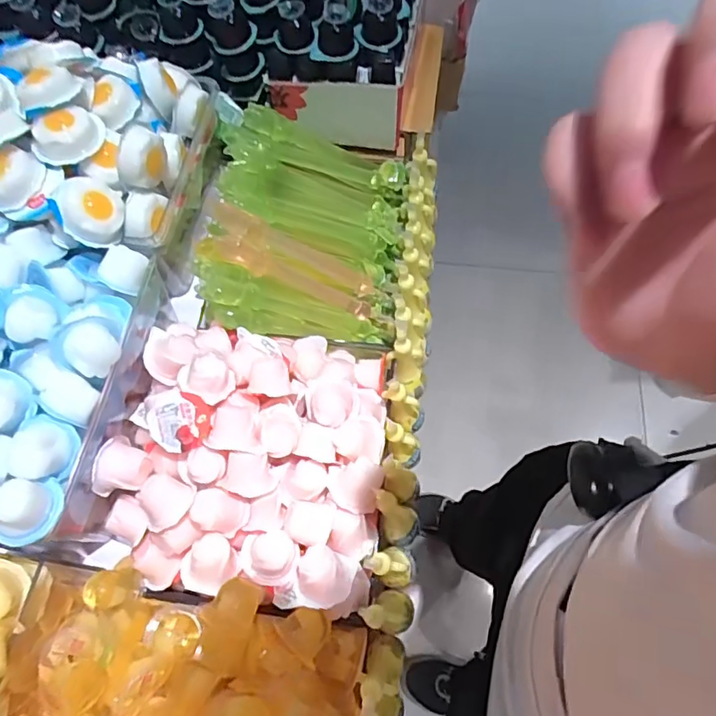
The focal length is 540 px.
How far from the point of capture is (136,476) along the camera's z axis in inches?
20.97

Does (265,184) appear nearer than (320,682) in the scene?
No

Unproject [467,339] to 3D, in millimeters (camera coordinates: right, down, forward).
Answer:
(339, -58, 1674)

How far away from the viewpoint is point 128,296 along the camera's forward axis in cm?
55.4

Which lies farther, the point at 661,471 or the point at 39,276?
the point at 39,276

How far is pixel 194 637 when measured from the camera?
0.50 metres

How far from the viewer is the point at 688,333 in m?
0.18

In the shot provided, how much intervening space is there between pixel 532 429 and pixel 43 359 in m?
1.37

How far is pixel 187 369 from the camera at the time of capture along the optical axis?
1.846ft

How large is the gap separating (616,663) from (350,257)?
552 millimetres

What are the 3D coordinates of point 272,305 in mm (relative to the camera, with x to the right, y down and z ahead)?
(-103, -63, 658)

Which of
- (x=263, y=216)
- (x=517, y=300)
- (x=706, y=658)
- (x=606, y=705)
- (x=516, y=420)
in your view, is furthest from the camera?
(x=517, y=300)

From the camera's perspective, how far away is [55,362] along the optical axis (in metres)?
0.50

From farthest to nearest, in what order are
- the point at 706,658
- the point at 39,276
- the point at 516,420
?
the point at 516,420 → the point at 39,276 → the point at 706,658

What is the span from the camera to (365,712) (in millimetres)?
479

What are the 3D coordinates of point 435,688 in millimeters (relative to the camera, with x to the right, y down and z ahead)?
(180, 773, 1272)

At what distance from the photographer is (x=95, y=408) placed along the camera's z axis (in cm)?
50.7

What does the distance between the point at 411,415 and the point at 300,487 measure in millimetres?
172

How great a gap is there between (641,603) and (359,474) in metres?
0.29

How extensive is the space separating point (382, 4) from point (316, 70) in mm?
110

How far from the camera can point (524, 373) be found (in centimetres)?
162.2

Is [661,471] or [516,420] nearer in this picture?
[661,471]

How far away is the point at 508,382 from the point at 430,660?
0.77 meters
